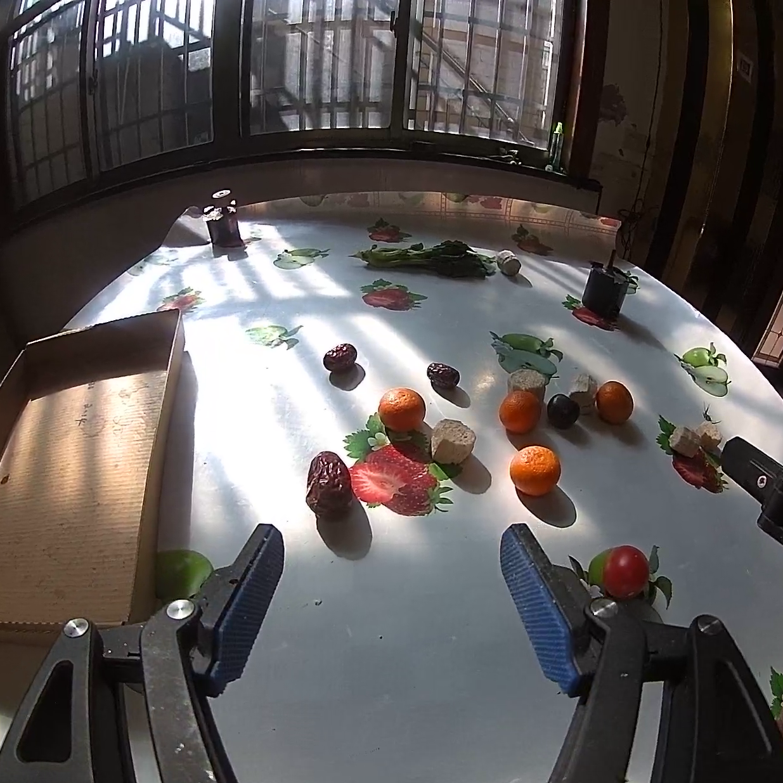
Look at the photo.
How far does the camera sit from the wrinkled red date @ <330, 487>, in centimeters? 21.2
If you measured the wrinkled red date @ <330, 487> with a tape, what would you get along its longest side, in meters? 0.040
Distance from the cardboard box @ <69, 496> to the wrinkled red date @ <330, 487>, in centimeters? 20.1
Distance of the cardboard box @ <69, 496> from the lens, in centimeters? 20.7
